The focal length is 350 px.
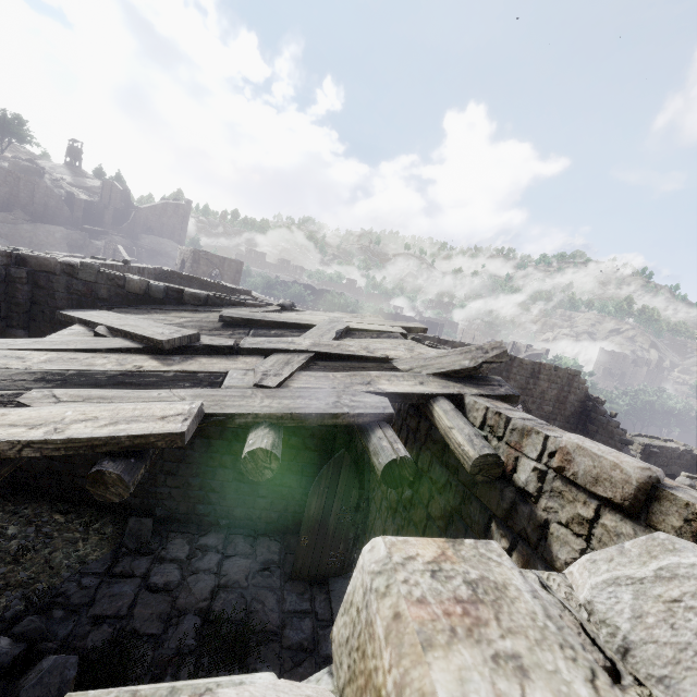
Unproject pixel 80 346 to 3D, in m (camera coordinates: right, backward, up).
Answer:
(-4.40, -5.71, 0.03)

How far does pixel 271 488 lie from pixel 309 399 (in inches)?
291

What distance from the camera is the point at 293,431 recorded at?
10633 millimetres

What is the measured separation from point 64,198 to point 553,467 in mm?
86294

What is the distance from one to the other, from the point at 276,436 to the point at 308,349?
2442 mm

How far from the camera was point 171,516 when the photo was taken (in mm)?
10344

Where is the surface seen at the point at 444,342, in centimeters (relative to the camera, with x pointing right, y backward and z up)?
(596, -2156, 37)

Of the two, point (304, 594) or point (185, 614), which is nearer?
point (185, 614)

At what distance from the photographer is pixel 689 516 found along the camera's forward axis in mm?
2484

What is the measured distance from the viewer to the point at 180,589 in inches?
328

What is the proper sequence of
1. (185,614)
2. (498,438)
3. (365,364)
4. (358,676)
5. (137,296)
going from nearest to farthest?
1. (358,676)
2. (498,438)
3. (365,364)
4. (185,614)
5. (137,296)

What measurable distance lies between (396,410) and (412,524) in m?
2.31

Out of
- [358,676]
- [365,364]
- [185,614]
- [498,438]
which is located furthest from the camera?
[185,614]

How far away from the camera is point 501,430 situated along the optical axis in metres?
4.35

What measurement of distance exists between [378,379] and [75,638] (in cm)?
786

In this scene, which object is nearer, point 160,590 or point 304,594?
point 160,590

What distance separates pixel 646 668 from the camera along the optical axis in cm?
75

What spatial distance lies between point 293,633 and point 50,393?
7.52m

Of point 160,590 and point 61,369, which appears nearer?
point 61,369

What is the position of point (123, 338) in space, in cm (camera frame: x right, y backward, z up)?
(-402, -623, 18)

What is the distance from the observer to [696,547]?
0.93 metres

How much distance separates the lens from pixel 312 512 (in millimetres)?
9133

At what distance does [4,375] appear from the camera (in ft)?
15.5
